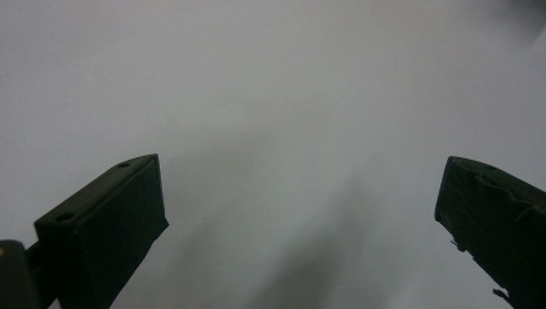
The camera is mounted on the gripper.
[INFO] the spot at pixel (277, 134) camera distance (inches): 6.2
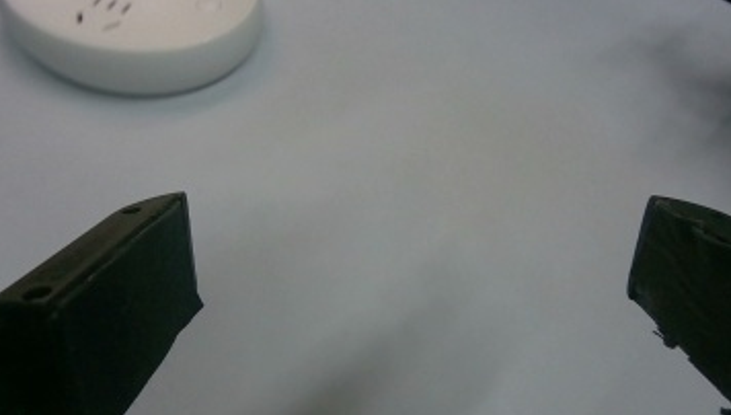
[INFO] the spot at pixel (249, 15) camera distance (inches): 8.8
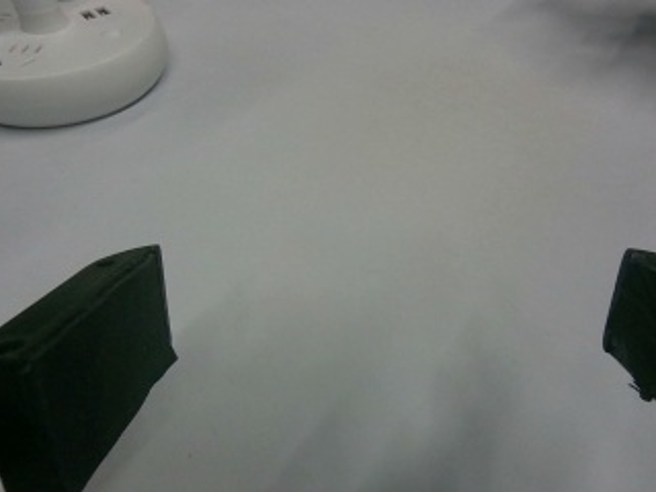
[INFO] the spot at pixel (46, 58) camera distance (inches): 9.0
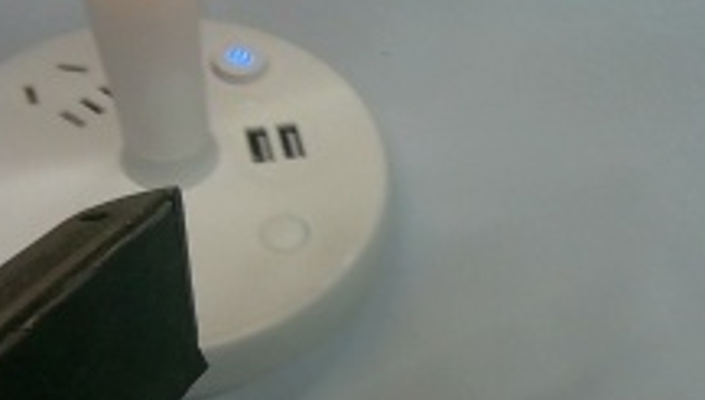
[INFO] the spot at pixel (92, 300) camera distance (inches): 2.9
